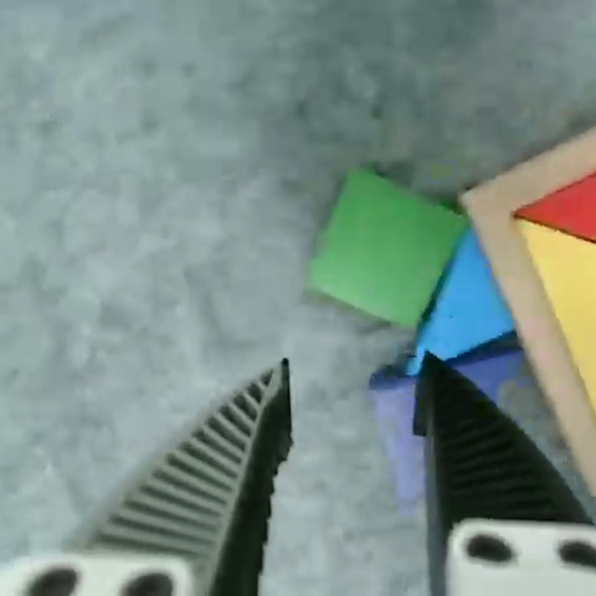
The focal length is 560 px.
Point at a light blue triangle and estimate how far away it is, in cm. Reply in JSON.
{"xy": [469, 316], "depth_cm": 16.4}
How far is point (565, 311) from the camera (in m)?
0.164
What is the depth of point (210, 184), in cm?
16.5
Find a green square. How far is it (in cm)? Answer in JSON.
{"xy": [386, 242], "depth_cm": 15.8}
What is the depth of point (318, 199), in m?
0.165
